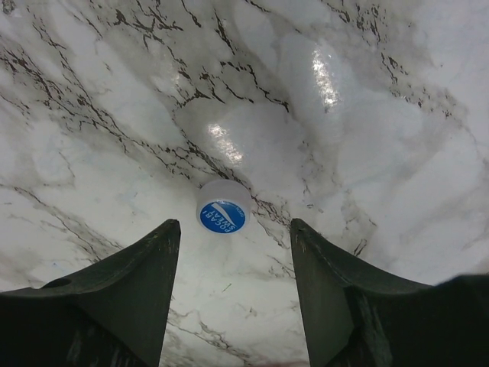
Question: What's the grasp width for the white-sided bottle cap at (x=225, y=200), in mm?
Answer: I'd put it at 29 mm.

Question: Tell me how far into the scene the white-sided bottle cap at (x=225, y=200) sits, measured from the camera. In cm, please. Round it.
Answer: 16 cm, roughly.

